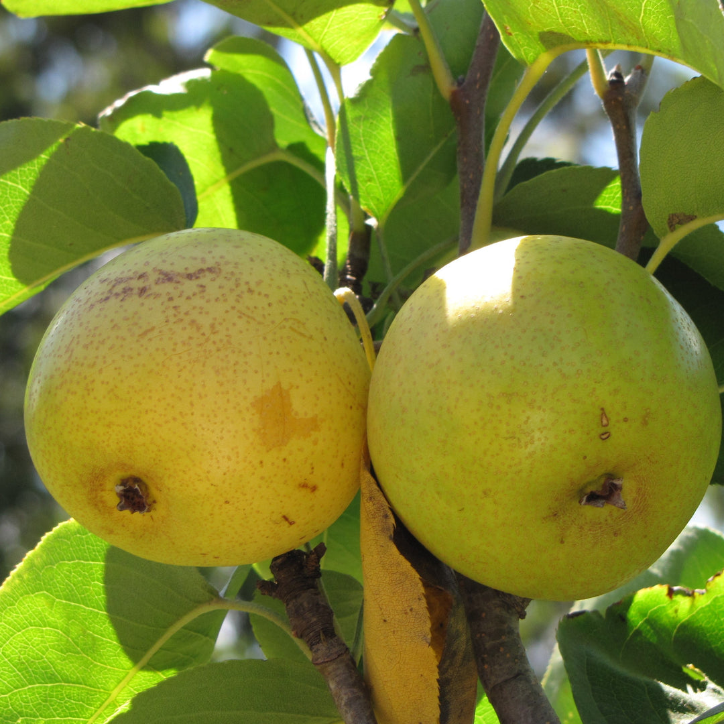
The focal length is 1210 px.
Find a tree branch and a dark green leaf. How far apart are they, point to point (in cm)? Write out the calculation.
Tree branch: pixel (473, 125), depth ≈ 29.7 cm
Dark green leaf: pixel (566, 204), depth ≈ 28.5 cm
Offset in the image plane ≈ 2.9 cm
Depth offset = 29.7 − 28.5 = 1.2 cm
Total distance = √(offset in the image plane² + depth offset²) = √(2.9² + 1.2²) = 3.1 cm
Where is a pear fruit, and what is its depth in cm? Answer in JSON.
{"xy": [201, 399], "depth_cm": 22.7}
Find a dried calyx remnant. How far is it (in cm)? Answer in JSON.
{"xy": [606, 494], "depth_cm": 21.8}
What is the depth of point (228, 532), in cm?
23.7
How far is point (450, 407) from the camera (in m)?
0.218
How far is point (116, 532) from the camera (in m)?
0.246
